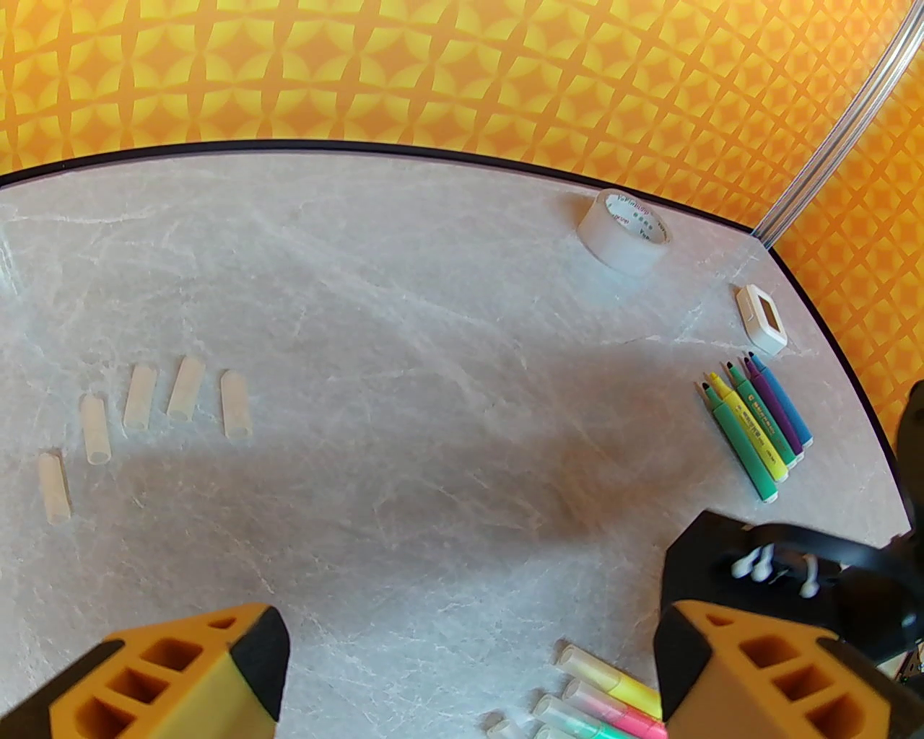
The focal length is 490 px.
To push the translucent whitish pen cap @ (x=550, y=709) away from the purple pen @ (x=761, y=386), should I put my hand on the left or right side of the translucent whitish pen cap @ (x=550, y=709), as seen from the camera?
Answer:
Right
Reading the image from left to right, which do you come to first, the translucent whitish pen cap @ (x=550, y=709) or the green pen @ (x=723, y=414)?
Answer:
The translucent whitish pen cap
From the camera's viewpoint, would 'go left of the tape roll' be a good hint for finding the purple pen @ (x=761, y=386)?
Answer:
No
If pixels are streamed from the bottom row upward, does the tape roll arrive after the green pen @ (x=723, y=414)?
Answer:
Yes
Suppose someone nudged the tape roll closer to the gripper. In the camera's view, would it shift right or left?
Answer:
Left
